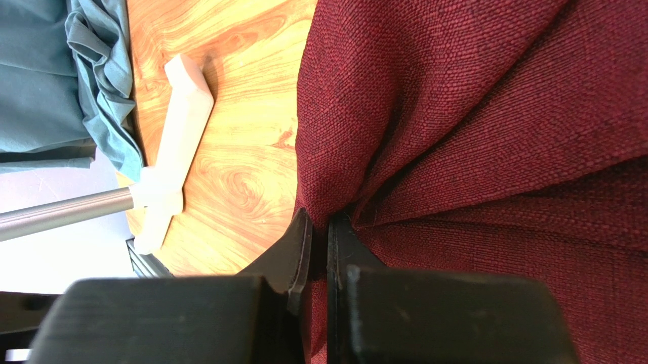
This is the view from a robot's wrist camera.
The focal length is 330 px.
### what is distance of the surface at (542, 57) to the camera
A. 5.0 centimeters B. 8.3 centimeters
B.

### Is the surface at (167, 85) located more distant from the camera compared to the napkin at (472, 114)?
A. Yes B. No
A.

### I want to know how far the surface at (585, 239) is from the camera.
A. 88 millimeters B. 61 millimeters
A.

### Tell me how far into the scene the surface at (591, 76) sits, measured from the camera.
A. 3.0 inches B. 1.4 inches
A.

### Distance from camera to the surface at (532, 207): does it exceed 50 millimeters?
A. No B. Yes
B.

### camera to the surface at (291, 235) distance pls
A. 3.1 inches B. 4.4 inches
B.

